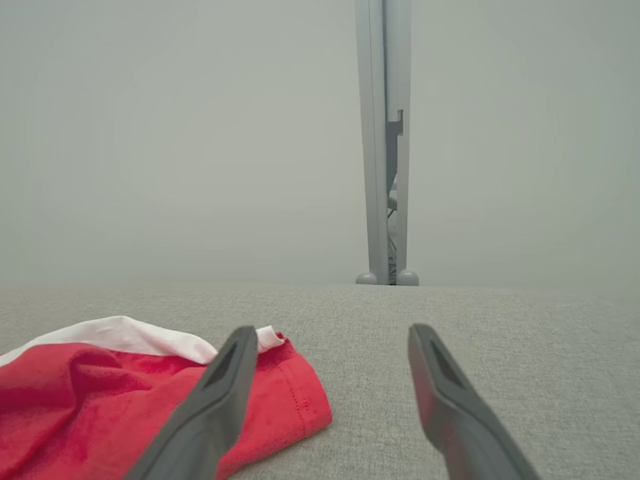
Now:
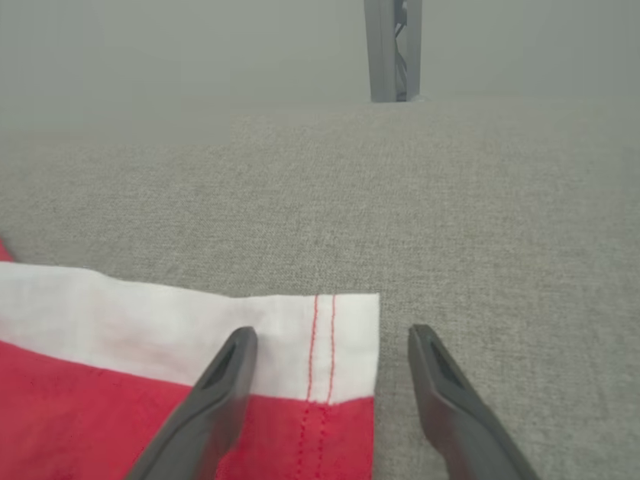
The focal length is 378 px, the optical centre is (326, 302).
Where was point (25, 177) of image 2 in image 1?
hidden
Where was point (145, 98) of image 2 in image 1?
[188, 258]
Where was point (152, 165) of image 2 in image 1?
[231, 325]
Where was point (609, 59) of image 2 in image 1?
[545, 251]
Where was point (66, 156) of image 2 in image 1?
[160, 312]
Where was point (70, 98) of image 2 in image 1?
[124, 253]
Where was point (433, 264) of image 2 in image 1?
hidden
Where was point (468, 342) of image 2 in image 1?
hidden
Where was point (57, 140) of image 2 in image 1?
[147, 298]
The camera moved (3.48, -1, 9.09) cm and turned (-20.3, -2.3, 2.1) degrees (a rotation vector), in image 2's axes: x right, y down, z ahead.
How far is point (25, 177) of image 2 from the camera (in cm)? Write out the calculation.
In image 1: hidden, so can't triangulate
Estimated depth: about 24.6 cm
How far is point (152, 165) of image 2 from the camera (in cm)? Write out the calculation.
In image 1: (231, 325)
Lens distortion: small
Without the rotation = (231, 325) rotated by (20.3, 2.3, -2.1) degrees = (242, 192)
Parallax in x = 242 - 152 = 90 px
Pixels from centre = 242 - 326 = -84 px
Depth = (focal length * move right - pixels from centre * move ahead) / parallax = (378 * 3.48 - (-84) * 9.09) / 90 = (1315.44 - (-763.56)) / 90 = 2079 / 90 = 23.1 cm
